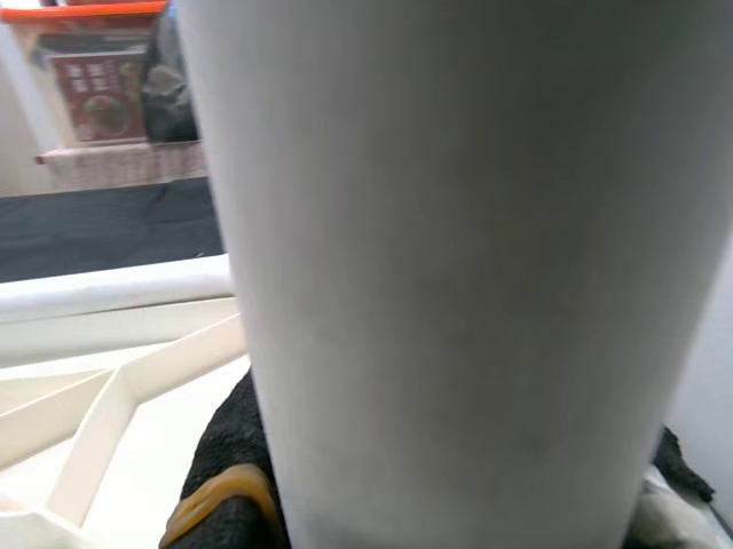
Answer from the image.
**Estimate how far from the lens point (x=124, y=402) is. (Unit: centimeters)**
About 30.0 centimeters.

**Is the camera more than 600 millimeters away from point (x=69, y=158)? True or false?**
True.

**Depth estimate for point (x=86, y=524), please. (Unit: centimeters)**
About 24.0 centimeters.

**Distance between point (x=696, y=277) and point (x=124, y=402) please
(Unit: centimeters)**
About 32.6 centimeters.

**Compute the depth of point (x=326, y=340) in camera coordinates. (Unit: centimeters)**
About 5.5 centimeters.

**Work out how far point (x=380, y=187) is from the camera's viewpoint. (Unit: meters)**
About 0.046 meters.

